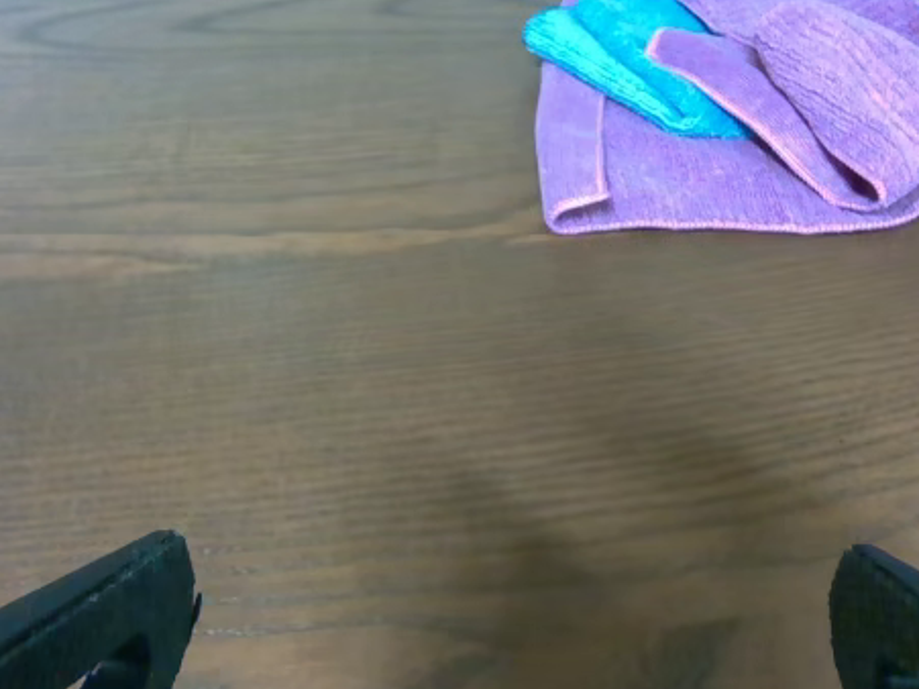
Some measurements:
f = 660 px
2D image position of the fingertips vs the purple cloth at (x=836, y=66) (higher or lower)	lower
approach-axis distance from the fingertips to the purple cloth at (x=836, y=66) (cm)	28
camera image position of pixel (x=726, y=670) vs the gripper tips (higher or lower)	lower
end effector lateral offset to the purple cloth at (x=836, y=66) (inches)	6 to the right
